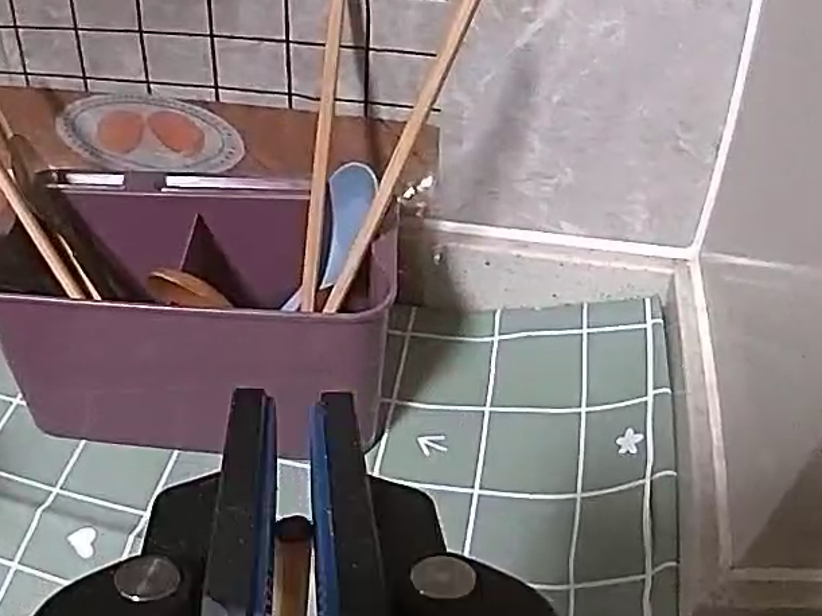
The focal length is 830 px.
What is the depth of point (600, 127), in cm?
39.3
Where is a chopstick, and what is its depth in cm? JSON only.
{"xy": [345, 280], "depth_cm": 36.9}
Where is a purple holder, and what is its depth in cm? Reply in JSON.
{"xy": [105, 370], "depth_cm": 36.9}
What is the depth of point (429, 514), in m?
0.094
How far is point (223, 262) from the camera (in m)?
0.413
